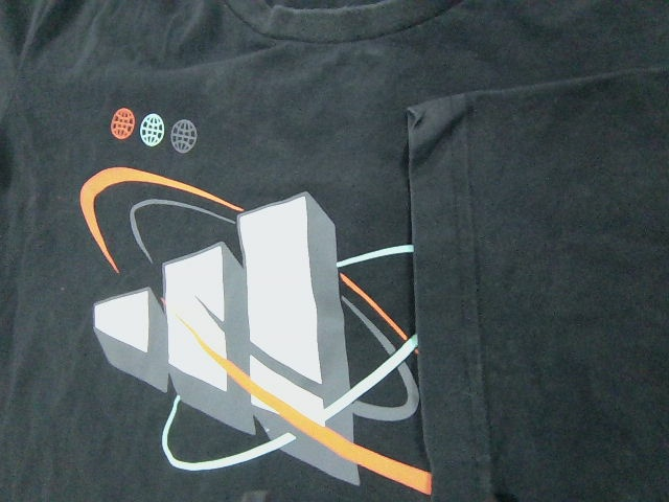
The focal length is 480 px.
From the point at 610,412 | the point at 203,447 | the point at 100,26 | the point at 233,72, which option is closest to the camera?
the point at 610,412

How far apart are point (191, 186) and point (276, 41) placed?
0.282 feet

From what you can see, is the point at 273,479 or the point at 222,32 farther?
the point at 222,32

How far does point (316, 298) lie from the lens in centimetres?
21.9

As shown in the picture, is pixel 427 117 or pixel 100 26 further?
pixel 100 26

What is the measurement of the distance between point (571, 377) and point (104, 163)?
26.0 cm

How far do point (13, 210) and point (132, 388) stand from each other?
139mm

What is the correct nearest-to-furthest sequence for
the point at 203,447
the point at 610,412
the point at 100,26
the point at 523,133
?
the point at 610,412
the point at 523,133
the point at 203,447
the point at 100,26

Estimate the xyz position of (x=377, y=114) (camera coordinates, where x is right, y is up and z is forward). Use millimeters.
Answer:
(19, 62, 221)

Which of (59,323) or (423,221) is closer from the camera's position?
(423,221)

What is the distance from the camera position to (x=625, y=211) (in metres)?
0.179

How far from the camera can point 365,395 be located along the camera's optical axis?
0.669 ft

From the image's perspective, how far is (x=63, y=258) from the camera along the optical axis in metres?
0.271

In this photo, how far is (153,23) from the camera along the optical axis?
278 mm

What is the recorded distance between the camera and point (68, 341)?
0.863 ft

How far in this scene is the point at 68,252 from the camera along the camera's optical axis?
27.1cm

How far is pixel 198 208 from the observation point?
25.0cm

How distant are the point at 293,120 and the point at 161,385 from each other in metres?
0.147

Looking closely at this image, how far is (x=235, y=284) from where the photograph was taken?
9.28 inches

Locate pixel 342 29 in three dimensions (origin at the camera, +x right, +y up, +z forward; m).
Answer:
(0.003, 0.105, 0.230)

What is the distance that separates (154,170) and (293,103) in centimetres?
8.8

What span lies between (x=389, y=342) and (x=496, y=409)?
48mm

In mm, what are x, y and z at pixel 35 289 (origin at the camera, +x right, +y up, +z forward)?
(-170, -22, 273)
